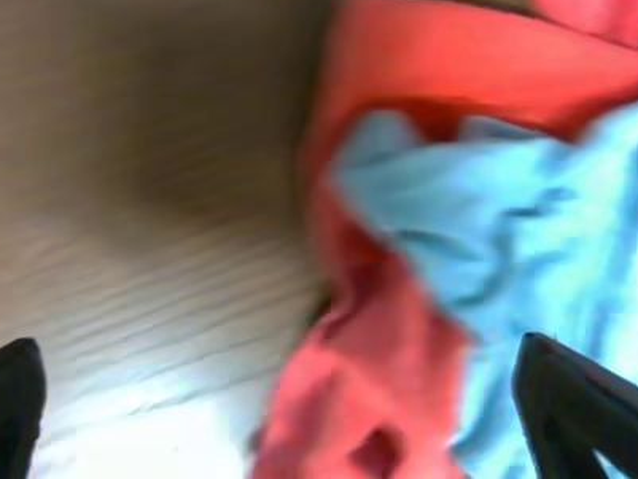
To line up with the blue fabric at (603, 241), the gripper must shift right.
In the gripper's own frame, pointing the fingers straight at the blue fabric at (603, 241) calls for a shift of 11.7 centimetres to the right and 2.1 centimetres down.
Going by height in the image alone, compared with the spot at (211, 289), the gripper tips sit lower.
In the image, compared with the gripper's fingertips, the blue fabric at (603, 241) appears higher.
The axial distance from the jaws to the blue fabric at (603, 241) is 8.8 centimetres.
